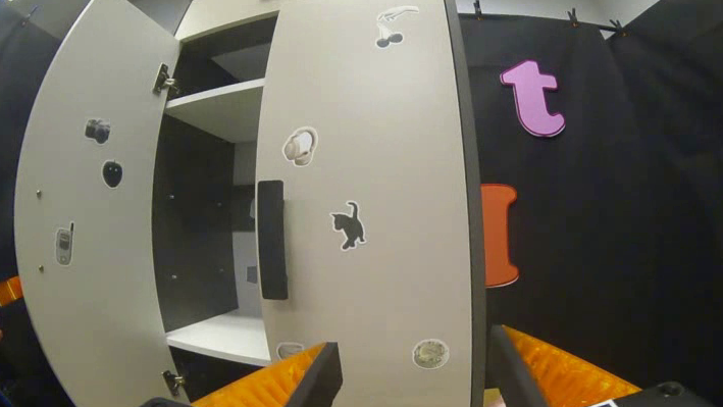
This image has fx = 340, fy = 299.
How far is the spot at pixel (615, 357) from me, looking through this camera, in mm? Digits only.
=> 702
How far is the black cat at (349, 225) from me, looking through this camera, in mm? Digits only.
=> 357
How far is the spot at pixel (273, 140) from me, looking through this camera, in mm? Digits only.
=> 388
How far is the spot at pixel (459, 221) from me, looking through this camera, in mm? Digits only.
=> 340
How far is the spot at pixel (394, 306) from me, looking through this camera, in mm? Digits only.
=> 340
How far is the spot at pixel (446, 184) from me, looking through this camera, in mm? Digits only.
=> 346
